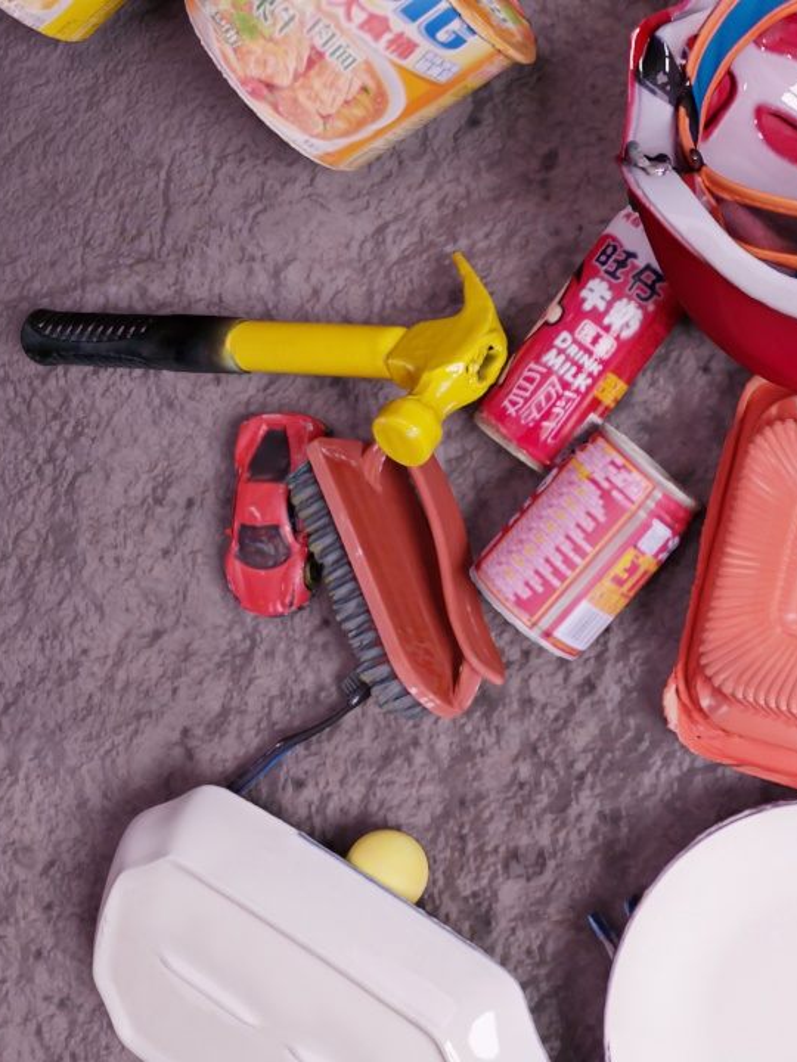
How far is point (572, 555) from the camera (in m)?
0.590
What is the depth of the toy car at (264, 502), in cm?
69.9
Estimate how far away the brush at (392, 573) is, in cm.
65.2
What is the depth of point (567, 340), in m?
0.615
